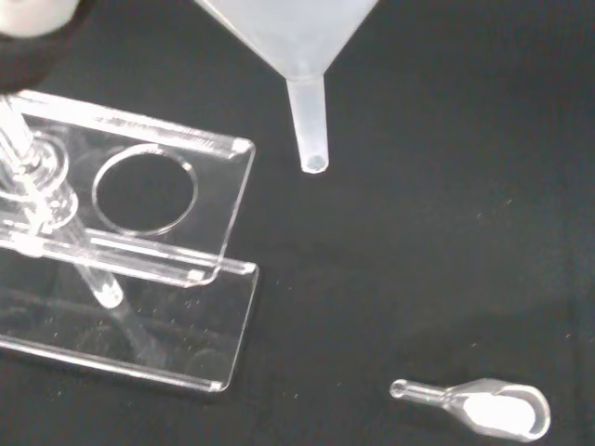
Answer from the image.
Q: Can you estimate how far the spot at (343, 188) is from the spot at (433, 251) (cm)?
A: About 9.0 centimeters
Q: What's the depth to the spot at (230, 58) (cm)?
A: About 53.6 centimeters
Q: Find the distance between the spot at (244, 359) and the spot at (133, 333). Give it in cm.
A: About 8.2 centimeters
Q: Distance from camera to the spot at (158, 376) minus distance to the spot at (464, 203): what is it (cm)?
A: About -8.3 centimeters
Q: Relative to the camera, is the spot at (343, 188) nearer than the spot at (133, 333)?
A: No
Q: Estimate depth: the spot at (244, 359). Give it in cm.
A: About 40.4 centimeters
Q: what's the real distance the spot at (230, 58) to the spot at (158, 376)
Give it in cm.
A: About 30.0 centimeters
